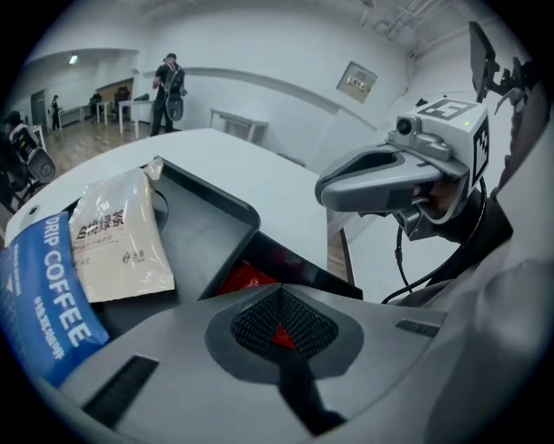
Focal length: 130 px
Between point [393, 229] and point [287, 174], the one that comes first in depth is point [287, 174].
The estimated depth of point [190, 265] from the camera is 0.103 metres.
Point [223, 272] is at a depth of 0.110 metres.
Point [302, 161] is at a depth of 1.827 metres.
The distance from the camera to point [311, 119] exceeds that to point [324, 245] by 1.273 metres.
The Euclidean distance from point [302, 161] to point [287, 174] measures 1.562 metres.
